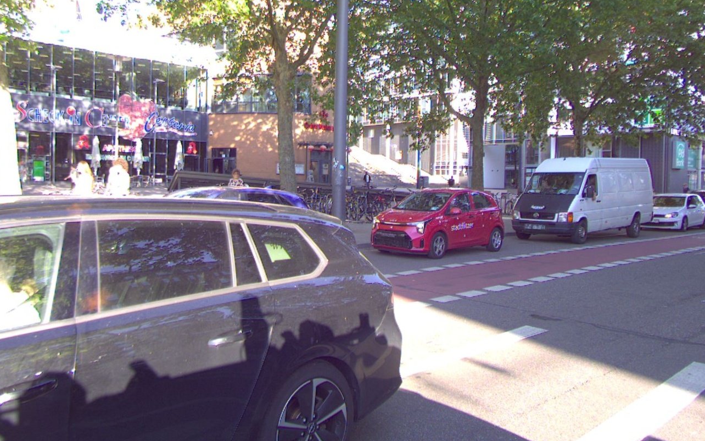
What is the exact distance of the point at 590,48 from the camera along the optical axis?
1080 inches

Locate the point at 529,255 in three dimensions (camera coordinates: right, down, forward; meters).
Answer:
(3.79, 0.72, 12.47)

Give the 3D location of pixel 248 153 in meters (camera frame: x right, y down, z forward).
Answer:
(-8.65, -5.34, 44.27)

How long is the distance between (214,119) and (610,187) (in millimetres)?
34287

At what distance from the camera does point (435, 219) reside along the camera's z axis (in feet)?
38.8

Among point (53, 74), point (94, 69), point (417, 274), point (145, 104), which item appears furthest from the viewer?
point (94, 69)

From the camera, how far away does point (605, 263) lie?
11.4 m

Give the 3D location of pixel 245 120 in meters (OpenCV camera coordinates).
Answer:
(-8.93, -7.96, 44.10)

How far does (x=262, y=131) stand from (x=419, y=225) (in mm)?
34398

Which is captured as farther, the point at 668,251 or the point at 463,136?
the point at 463,136

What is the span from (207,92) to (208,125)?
272 centimetres

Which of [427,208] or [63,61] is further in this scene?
[63,61]

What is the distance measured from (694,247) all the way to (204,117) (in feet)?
123

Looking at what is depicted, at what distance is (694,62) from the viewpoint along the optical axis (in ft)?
88.3

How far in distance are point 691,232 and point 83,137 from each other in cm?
3642

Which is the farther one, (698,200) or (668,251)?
(698,200)

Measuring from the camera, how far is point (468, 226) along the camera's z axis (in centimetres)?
1262

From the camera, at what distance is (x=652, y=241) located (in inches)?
646

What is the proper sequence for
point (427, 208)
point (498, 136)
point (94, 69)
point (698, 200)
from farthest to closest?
point (498, 136) → point (94, 69) → point (698, 200) → point (427, 208)

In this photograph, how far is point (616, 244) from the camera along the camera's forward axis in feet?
50.6

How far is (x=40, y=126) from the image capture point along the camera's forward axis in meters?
35.7

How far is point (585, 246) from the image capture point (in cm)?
1460

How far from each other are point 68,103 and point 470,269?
36.1 m
